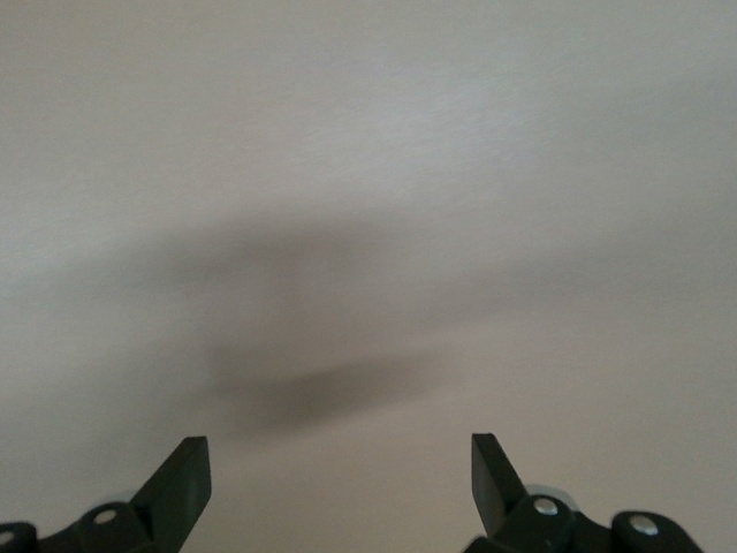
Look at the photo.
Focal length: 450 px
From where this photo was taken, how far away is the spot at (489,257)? ~27.0cm
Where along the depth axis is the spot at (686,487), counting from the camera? ~30.6cm
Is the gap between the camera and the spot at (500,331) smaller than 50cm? yep
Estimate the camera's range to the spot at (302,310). ~27.2cm
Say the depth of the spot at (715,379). ~29.2cm
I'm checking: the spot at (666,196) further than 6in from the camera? yep
